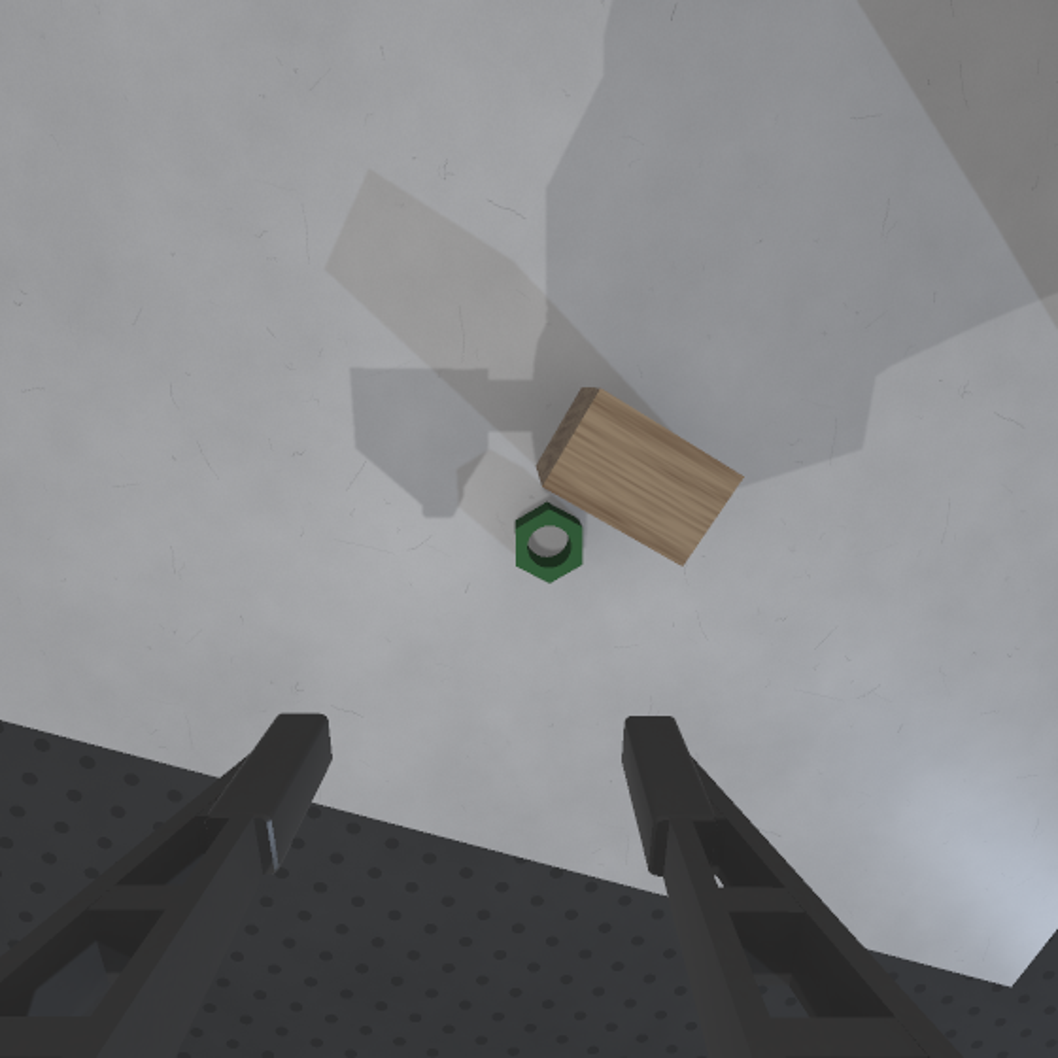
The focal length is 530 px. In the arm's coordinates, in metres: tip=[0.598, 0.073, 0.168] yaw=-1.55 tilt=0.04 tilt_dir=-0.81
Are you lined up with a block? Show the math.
Block: at (635, 475)
Spot straight below the gripper: (493, 566)
Gap right in the image ≈ 0.046 m
Gap up in the image ≈ 0.046 m
Image right, in the arm's axes = (cos(yaw), sin(yaw)) = (cos(-1.55), sin(-1.55)) = (0.021, -1.000)
Image up, in the arm's axes = (-sin(yaw), cos(yaw)) = (1.000, 0.021)
Move = gap right × image right + gap up × image up = 0.046 × (0.021, -1.000) + 0.046 × (1.000, 0.021) = (0.047, -0.045) m
New position = tip + move = (0.598, 0.073) + (0.047, -0.045) = (0.645, 0.028) m
Distance to move = √(0.047² + (-0.045)²) = 0.065 m
Lined up (within 0.02 m)? 0.065 ≥ 0.02, so no
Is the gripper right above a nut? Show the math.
Nut: at (554, 562)
Spot straight below the gripper: (493, 566)
Gap right in the image ≈ 0.025 m
Gap up in the image ≈ 0.004 m
Image right, in the arm's axes = (cos(yaw), sin(yaw)) = (cos(-1.55), sin(-1.55)) = (0.021, -1.000)
Image up, in the arm's axes = (-sin(yaw), cos(yaw)) = (1.000, 0.021)
Move = gap right × image right + gap up × image up = 0.025 × (0.021, -1.000) + 0.004 × (1.000, 0.021) = (0.005, -0.025) m
New position = tip + move = (0.598, 0.073) + (0.005, -0.025) = (0.603, 0.048) m
Distance to move = √(0.005² + (-0.025)²) = 0.025 m
Lined up (within 0.02 m)? 0.025 ≥ 0.02, so no
